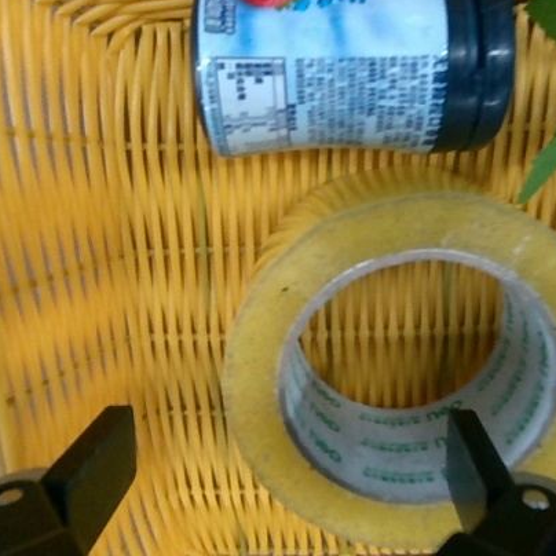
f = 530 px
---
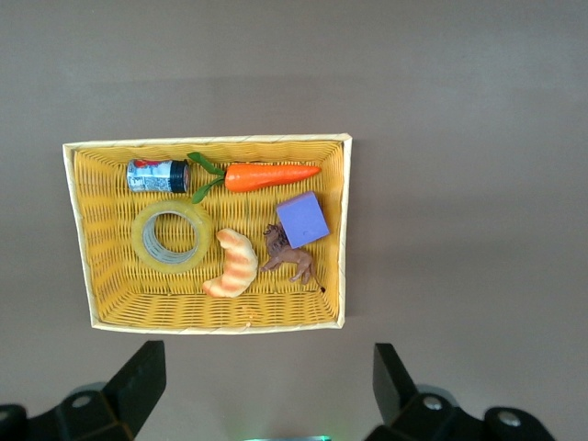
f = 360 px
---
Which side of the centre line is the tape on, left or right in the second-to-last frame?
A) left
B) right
B) right
